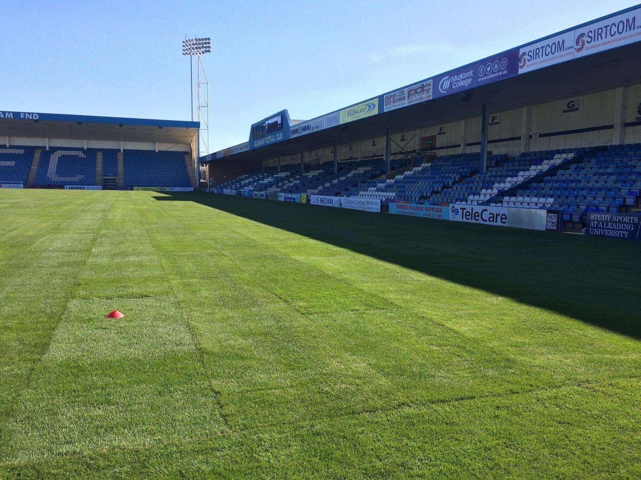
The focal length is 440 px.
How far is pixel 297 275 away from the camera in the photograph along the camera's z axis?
830 cm

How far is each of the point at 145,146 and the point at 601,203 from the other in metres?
65.9

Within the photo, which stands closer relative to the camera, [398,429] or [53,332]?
[398,429]

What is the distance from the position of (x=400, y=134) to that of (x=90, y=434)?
120 ft

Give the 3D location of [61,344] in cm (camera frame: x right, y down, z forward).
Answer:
(-277, 112, 473)

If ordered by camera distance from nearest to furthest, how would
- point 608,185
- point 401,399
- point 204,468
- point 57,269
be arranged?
point 204,468
point 401,399
point 57,269
point 608,185

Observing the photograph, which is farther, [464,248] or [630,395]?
[464,248]

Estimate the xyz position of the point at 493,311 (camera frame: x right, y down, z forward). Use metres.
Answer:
(2.40, 1.00, 6.13)

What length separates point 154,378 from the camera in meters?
3.96

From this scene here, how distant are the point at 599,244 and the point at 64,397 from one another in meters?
14.3

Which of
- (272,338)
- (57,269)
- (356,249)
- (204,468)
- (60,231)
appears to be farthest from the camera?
(60,231)

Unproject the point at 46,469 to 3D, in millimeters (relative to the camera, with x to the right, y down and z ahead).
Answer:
(-1690, 1416, 2725)

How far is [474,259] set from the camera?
10438mm

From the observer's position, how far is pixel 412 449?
9.61 feet

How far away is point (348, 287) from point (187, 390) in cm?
404

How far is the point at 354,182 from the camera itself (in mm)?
36875

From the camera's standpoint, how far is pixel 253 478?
265 centimetres

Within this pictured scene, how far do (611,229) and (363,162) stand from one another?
91.2ft

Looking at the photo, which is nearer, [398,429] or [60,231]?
[398,429]

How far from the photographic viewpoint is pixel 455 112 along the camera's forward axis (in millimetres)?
27594

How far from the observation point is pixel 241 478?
2643 mm

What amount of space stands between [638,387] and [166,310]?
534 centimetres

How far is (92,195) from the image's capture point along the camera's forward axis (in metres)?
42.1
